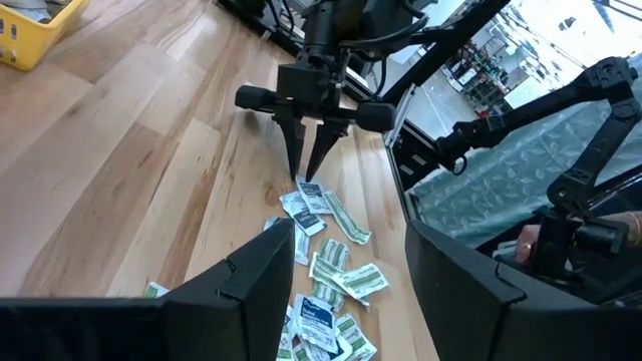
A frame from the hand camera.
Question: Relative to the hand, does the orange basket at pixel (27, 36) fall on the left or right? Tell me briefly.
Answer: Easy: left.

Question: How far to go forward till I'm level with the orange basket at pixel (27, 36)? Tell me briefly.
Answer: I'd say 16.1 centimetres.

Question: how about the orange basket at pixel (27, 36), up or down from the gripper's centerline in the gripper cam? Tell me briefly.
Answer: Move up in the image.

